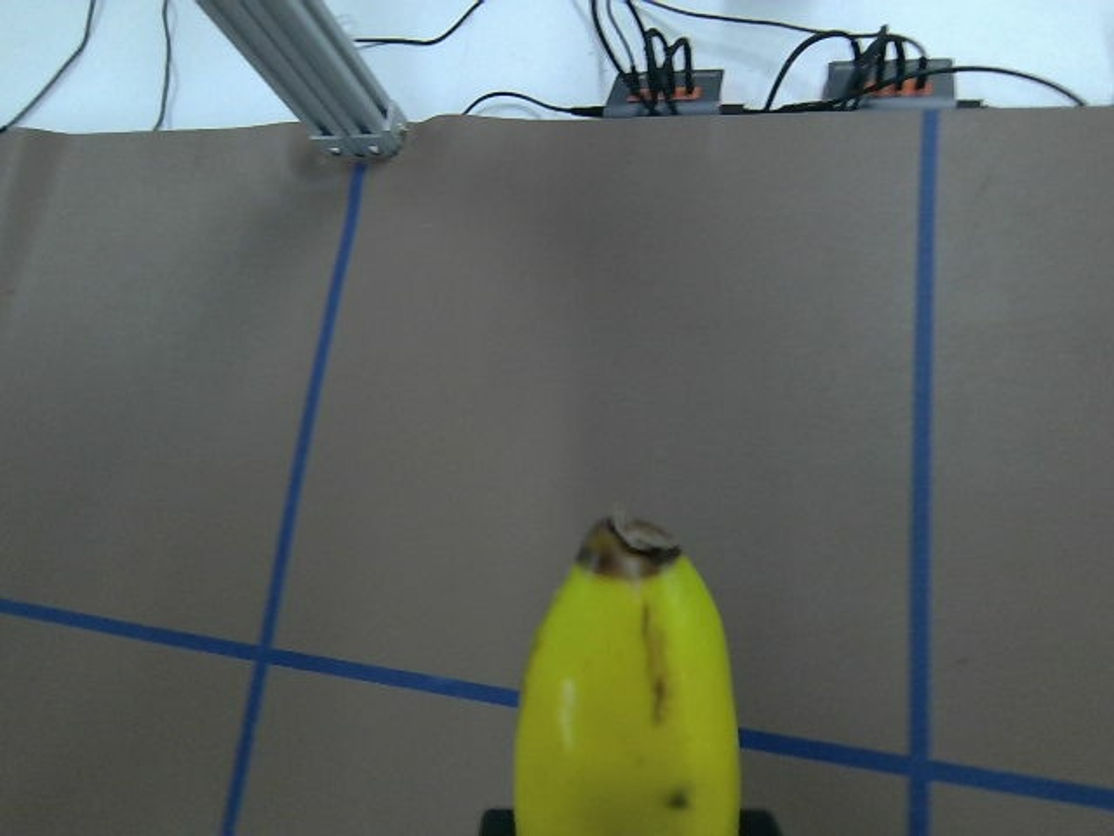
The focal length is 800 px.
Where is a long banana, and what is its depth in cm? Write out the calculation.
Pixel: (629, 739)
Opposite edges: (526, 676), (730, 676)
Apparent span = 730 − 526 = 204 px
True span ≈ 3.7 cm
Depth = focal length × true span / apparent span = 800 × 3.7 / 204 = 14.5 cm
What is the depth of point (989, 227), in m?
0.483
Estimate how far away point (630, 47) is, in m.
0.704
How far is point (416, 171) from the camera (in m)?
0.604
